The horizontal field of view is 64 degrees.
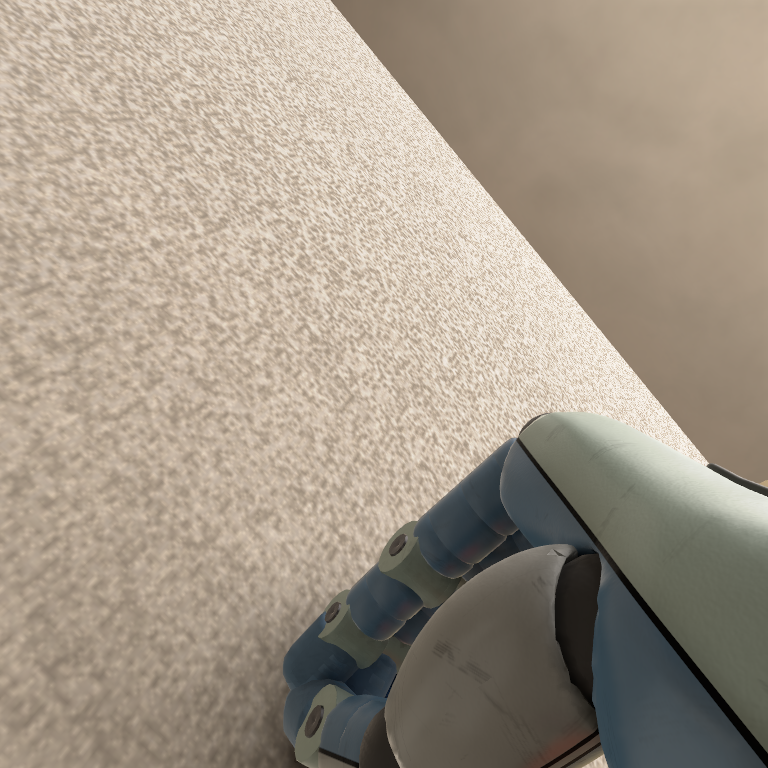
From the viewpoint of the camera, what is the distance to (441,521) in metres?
0.123

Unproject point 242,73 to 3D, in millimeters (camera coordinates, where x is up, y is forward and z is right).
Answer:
(227, 445, -104)

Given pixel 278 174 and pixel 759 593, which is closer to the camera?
pixel 759 593

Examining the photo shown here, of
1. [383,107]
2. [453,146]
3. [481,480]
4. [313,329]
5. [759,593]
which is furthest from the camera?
[453,146]

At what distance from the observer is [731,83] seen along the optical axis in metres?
1.361

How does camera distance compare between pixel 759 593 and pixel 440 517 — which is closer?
pixel 759 593

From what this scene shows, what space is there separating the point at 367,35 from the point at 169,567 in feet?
5.383

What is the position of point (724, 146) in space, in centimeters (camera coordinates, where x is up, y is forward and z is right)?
(55.3, 141.6, 79.3)

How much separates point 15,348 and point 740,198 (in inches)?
64.70

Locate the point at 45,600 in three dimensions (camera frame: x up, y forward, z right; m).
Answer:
(-0.058, 0.164, -0.091)

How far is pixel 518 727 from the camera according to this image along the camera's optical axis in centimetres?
7.1

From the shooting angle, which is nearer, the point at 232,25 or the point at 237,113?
the point at 237,113

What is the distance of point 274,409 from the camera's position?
0.272 m

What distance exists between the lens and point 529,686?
7.0 centimetres

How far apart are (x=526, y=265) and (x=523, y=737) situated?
27.88 inches

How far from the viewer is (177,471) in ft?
0.712

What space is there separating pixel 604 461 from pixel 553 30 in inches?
63.45

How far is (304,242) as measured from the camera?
14.73 inches

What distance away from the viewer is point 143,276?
258 millimetres

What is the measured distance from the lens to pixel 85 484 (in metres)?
0.190

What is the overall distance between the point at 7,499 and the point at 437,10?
1617 millimetres

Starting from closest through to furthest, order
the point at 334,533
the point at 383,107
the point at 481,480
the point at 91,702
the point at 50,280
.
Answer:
the point at 481,480, the point at 91,702, the point at 50,280, the point at 334,533, the point at 383,107

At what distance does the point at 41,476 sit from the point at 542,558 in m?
0.161
